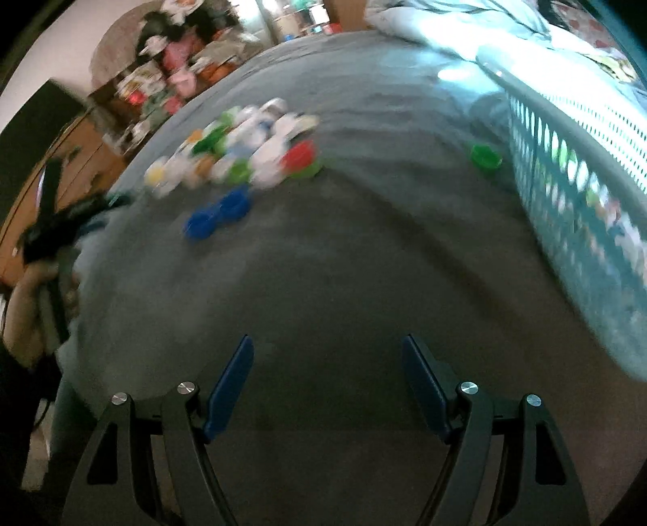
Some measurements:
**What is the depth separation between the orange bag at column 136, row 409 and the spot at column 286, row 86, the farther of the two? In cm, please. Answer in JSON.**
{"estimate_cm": null}

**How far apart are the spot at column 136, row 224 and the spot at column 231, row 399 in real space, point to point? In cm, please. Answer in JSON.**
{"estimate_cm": 29}

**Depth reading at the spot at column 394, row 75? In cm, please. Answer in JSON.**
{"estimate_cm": 30}

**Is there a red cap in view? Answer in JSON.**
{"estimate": true}

